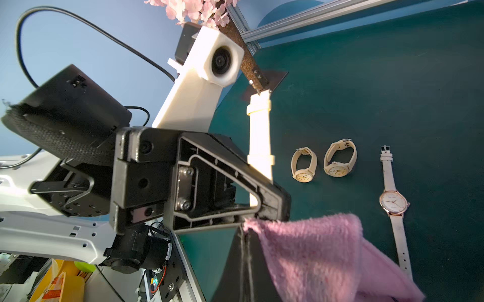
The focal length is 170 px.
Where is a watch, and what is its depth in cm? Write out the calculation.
Position in the image: (336, 169)
Edges: (333, 176), (348, 139)
Span in the image = √((348 − 333)² + (176 − 139)²) = 40 px
Actual span ≈ 7.3 cm
Distance from the camera = focal length × actual span ÷ span in the image = 170 × 7.3 ÷ 40 = 31.0 cm
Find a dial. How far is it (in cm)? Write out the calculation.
Position in the image: (392, 199)
Edges: (388, 210), (399, 193)
Span in the image = √((399 − 388)² + (210 − 193)²) = 20 px
Actual span ≈ 2.9 cm
Distance from the camera = focal length × actual span ÷ span in the image = 170 × 2.9 ÷ 20 = 24.6 cm
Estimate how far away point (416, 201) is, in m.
0.230
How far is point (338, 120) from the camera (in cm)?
36.5
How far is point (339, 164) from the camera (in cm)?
28.4
